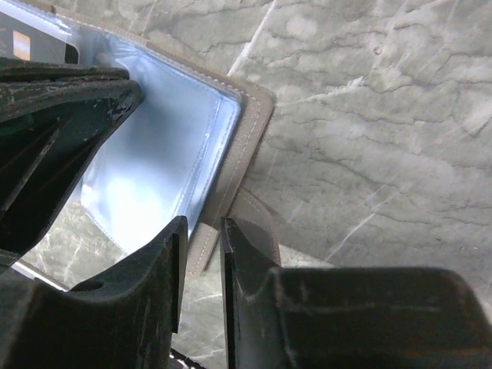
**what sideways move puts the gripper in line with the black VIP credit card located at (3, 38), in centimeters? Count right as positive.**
-9.7

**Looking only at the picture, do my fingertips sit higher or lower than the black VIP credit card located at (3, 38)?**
lower

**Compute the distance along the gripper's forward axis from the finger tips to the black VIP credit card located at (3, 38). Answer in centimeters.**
7.3

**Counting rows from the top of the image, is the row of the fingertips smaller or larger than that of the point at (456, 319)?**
smaller

